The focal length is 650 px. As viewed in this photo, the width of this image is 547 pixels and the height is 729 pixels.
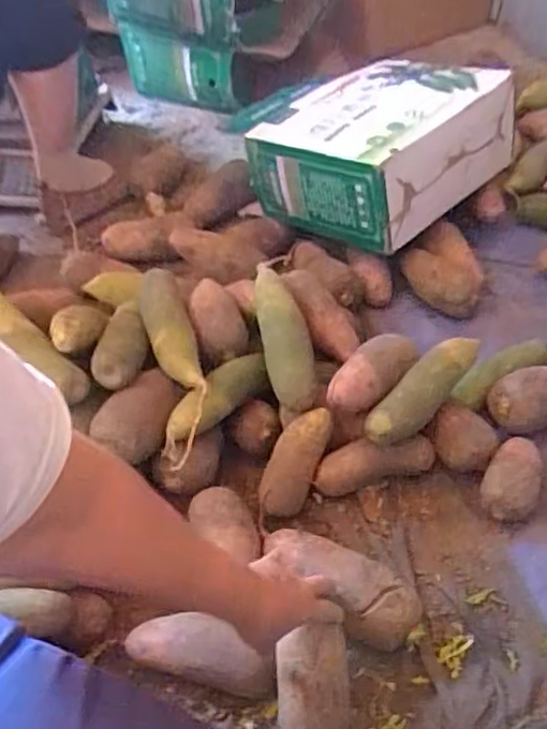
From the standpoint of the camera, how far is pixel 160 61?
138.9 centimetres

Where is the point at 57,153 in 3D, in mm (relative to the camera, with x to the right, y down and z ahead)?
(-336, -317, 1230)

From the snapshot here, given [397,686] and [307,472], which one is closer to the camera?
[397,686]

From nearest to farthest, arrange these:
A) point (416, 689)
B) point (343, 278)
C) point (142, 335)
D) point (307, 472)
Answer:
point (416, 689) → point (307, 472) → point (142, 335) → point (343, 278)

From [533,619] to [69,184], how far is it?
103.2 cm

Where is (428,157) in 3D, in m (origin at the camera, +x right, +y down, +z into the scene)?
(0.221, -0.266, 0.940)

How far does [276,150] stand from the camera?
1007mm

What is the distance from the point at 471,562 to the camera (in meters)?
0.72

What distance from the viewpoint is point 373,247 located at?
1.00 metres

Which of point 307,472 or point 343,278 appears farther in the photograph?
point 343,278

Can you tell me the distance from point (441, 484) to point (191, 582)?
45.7 centimetres

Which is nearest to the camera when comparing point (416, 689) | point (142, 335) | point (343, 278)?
point (416, 689)

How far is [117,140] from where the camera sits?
1358 mm

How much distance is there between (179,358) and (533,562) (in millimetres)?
483

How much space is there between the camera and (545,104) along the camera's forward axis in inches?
50.38

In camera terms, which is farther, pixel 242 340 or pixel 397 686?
pixel 242 340

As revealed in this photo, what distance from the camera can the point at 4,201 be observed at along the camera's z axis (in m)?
1.29

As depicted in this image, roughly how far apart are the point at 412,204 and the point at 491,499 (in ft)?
1.45

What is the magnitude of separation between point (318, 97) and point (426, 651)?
33.06 inches

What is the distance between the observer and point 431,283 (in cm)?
98.6

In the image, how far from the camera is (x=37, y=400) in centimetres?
30.0

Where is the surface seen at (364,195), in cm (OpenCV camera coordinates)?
(13.5, -21.5, 94.9)

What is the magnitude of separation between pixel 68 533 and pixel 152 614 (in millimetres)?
382
